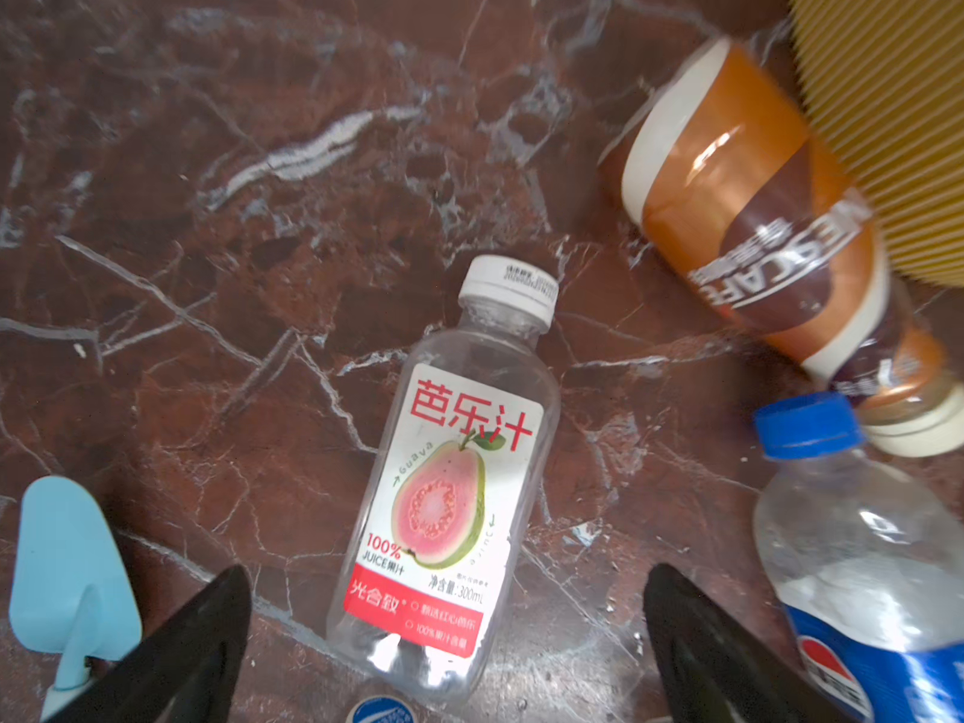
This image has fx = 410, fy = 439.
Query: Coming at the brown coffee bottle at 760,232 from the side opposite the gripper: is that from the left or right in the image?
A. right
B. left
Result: A. right
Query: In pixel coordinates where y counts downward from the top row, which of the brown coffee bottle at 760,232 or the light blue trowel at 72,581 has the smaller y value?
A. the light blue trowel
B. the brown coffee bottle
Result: B. the brown coffee bottle
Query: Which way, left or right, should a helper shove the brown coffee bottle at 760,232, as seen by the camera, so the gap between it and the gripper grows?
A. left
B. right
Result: B. right
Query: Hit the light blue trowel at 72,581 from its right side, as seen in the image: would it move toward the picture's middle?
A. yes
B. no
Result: B. no
